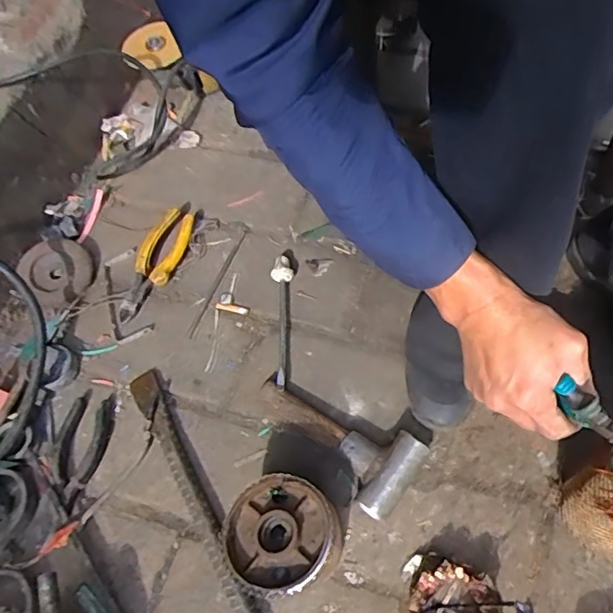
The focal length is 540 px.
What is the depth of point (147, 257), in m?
0.68
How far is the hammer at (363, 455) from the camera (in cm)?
57.8
